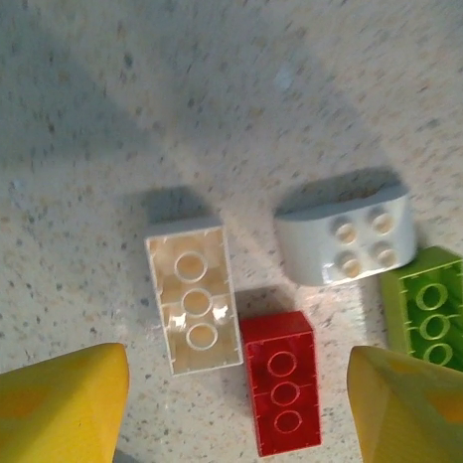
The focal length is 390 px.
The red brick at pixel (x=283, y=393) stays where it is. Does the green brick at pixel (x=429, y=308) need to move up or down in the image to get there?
down

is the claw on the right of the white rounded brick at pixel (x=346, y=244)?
no

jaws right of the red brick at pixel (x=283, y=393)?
no

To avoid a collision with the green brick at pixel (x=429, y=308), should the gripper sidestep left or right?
left

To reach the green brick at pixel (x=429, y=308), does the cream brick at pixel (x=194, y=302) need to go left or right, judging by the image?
right

